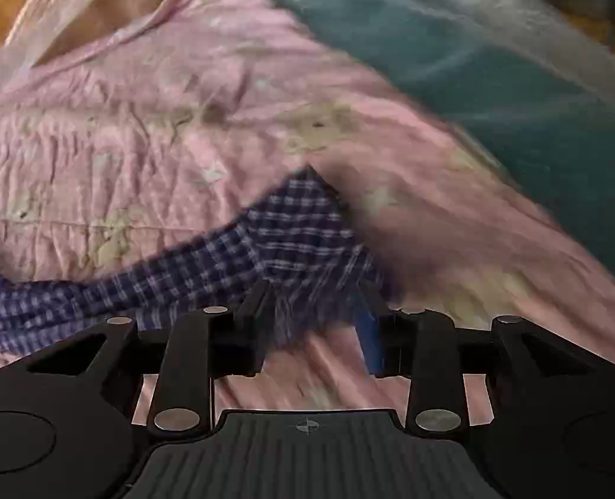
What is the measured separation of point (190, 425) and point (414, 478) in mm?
34

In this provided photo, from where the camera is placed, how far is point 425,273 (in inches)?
9.04

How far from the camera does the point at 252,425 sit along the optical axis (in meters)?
0.062

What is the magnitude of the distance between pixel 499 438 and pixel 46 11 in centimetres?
68.3

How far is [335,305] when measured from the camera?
0.228m

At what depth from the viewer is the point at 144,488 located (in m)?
0.049

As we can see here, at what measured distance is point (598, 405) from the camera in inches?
2.33

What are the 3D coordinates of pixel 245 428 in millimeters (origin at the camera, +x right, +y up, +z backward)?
(-9, -27, -61)

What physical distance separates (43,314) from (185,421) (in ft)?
0.795

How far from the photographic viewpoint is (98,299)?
0.814 ft

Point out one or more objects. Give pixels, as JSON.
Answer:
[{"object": "pink quilt", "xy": [126, 127]}]

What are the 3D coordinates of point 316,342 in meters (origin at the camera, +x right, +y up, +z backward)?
(0.005, -0.048, -0.224)

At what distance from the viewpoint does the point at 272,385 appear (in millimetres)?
213

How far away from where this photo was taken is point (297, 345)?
8.82 inches

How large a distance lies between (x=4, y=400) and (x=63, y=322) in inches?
8.33
